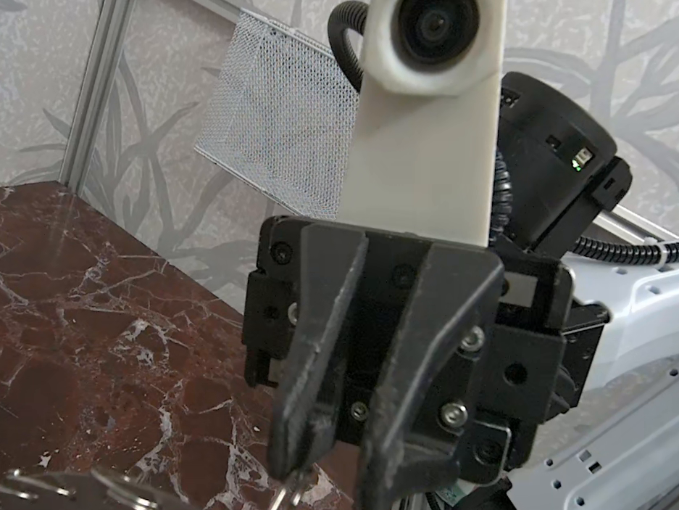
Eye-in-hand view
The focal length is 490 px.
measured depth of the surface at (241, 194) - 78.6 cm
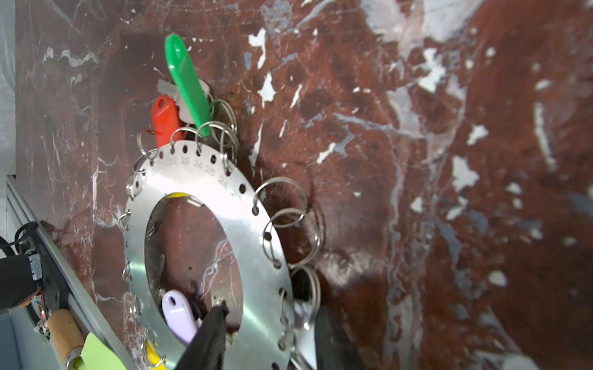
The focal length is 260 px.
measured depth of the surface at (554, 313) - 7.8 cm
